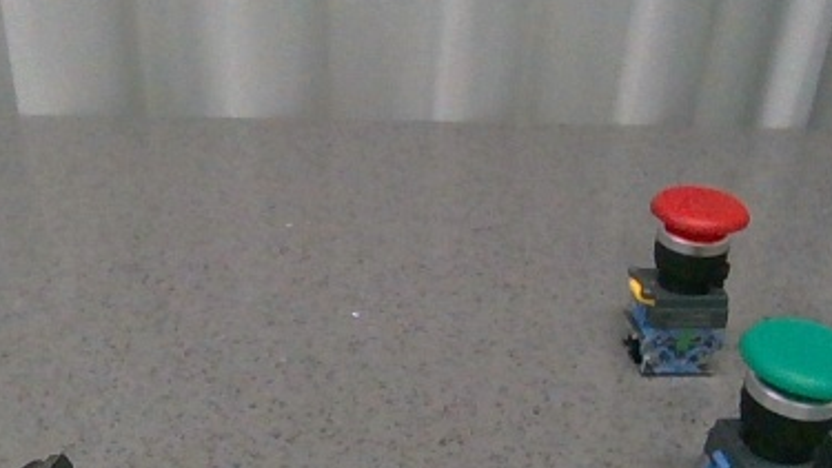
### Suppose the image is a map with north at the top. Is the green button at x=802, y=355 north of the red-capped button at x=697, y=211?
no

### If a loop walks image rows from top to bottom, which of the red-capped button at x=697, y=211 or the green button at x=802, y=355 does it hit last?
the green button

